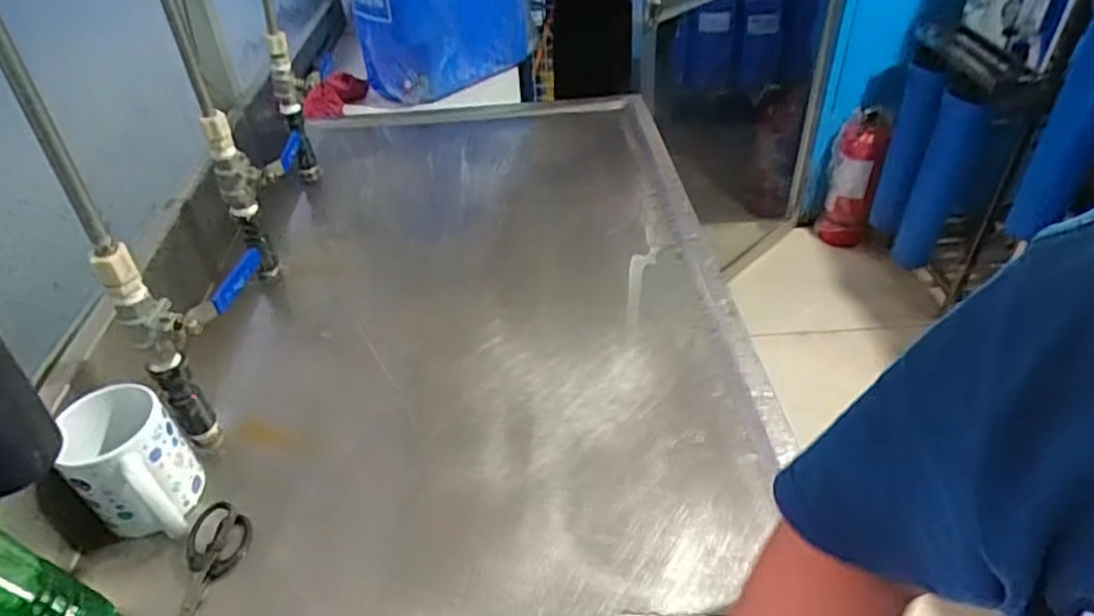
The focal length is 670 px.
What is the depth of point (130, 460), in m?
0.500
